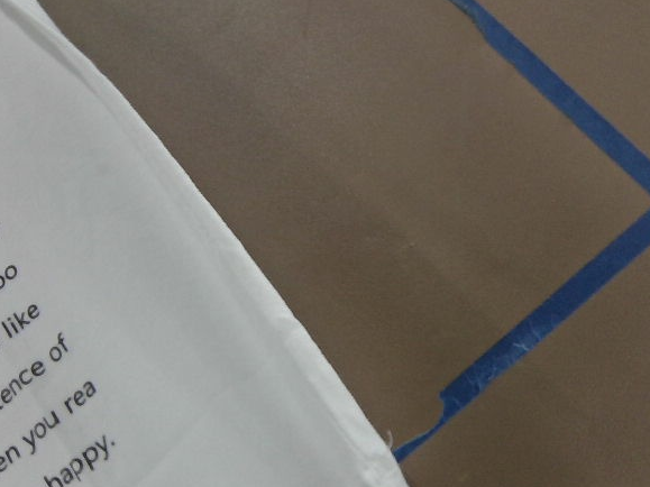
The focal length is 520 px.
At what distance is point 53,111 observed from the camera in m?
0.25

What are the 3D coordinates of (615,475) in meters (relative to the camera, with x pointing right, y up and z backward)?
(0.105, -0.084, -0.184)

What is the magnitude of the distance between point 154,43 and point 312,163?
100 millimetres

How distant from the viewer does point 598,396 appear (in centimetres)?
19.0

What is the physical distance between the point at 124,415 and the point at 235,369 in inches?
2.09

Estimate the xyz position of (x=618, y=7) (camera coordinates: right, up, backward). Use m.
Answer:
(0.122, 0.099, -0.214)

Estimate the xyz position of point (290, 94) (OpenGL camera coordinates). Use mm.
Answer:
(-16, 67, -234)

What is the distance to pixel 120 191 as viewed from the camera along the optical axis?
9.42 inches

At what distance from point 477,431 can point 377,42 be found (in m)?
0.17

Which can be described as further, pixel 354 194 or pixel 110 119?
pixel 110 119

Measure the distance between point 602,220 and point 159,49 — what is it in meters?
0.21

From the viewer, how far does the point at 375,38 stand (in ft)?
0.76

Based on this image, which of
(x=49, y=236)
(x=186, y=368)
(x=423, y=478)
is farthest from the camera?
(x=49, y=236)

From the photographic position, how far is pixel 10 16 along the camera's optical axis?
266mm

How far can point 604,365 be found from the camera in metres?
0.19

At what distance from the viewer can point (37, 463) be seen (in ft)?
0.73

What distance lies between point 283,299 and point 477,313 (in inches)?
3.12

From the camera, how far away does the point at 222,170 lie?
23.3 centimetres

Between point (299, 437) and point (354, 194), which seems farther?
point (354, 194)

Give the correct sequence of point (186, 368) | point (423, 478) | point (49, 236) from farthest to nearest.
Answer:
point (49, 236) → point (186, 368) → point (423, 478)

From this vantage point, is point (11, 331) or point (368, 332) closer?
point (368, 332)

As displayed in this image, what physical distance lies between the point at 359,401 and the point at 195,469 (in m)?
0.07

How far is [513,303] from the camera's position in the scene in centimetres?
20.1
